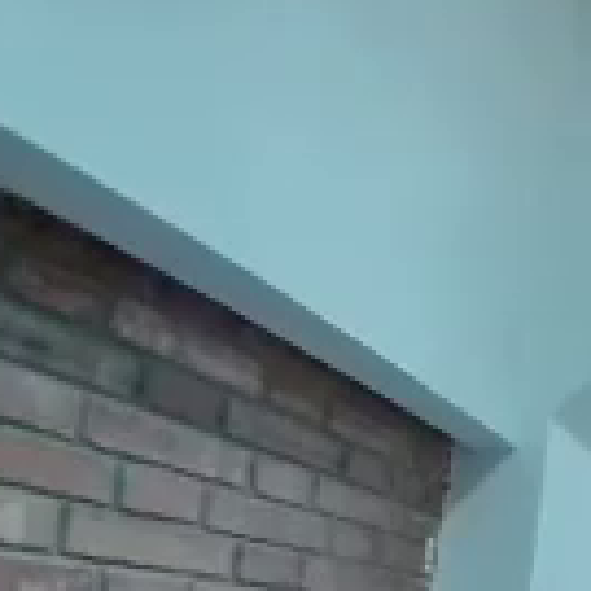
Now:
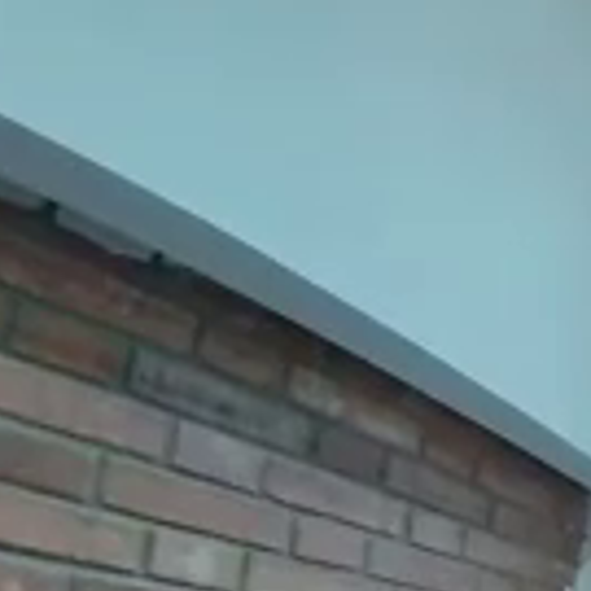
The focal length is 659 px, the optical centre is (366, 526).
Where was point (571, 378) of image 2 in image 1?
[427, 317]
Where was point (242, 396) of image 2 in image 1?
[57, 330]
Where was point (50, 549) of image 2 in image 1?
out of view
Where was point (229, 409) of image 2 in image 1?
[41, 345]
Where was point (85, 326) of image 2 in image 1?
out of view
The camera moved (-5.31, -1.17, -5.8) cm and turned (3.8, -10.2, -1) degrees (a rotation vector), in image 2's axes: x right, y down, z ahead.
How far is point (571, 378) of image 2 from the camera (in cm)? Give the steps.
Match in image 1: (427, 317)
Lens distortion: too large to triangulate
Depth by eye ≈ 93.6 cm
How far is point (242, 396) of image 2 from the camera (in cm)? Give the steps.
Match in image 1: (57, 330)
Lens distortion: too large to triangulate
Depth by eye ≈ 72.7 cm
